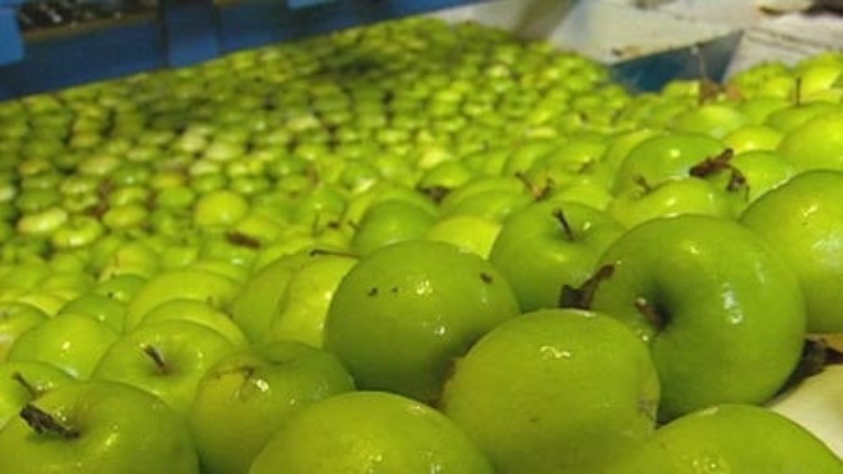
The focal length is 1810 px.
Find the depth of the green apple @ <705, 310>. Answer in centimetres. It's roughly 64.8 centimetres from the lens.
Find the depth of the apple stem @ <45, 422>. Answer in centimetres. It's roughly 60.2 centimetres from the lens.
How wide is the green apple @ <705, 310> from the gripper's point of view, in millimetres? Something like 79 millimetres.
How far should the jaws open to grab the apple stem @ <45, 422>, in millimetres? It's about 6 millimetres across.
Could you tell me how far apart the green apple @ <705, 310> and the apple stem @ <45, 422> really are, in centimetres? It's about 23.4 centimetres.
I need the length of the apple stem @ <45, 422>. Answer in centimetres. About 2.1 centimetres, I think.
